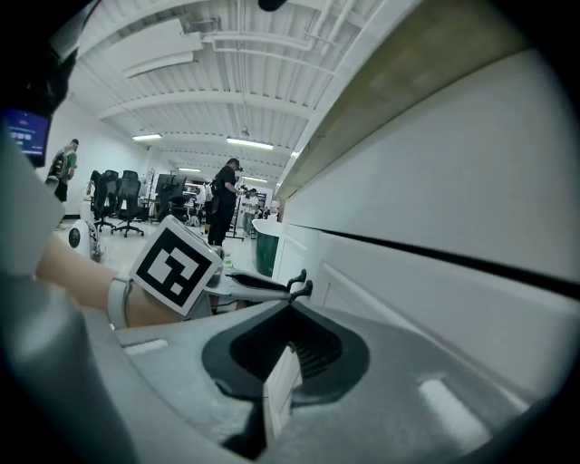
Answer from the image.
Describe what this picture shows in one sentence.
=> A fisheye view from a gripper beside a white cabinet-like surface shows an arm with a black-and-white square marker, with people and office chairs in a large white room behind.
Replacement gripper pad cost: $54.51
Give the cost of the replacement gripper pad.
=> $54.51
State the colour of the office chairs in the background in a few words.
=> Black
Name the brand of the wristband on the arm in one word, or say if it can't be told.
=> Unknown
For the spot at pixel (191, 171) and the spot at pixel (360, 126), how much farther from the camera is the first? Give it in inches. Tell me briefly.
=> Close to 163.6 inches.
